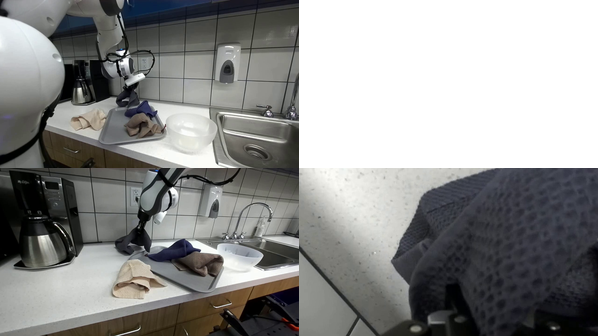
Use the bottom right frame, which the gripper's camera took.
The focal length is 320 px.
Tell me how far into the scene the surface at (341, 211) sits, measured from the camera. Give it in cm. ~27.3 cm
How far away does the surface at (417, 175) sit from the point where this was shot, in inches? ~9.5 in
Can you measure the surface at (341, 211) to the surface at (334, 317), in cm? ~11.7 cm
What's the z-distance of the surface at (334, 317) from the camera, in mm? ~318 mm
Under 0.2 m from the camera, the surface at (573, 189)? Yes
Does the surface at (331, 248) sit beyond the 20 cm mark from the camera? Yes
